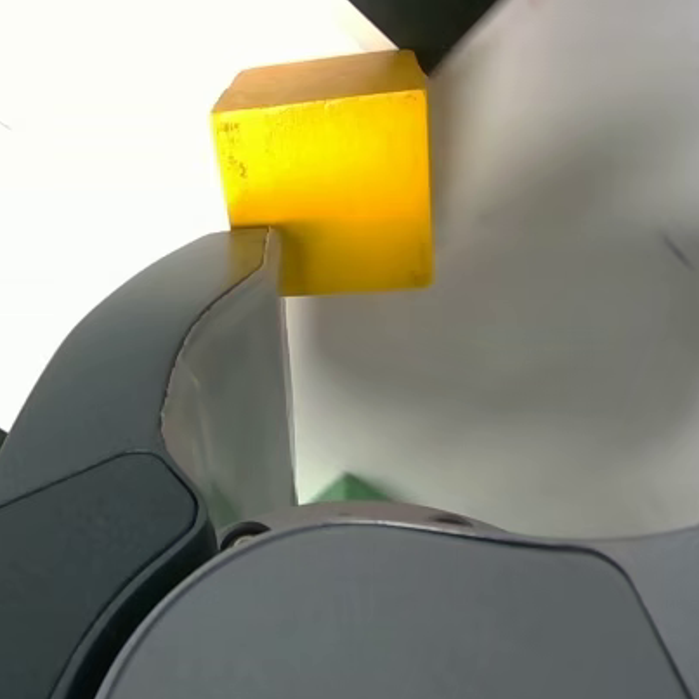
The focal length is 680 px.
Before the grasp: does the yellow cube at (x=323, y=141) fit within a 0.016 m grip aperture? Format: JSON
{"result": false}
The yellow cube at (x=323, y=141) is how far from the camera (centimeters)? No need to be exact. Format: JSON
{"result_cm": 12}
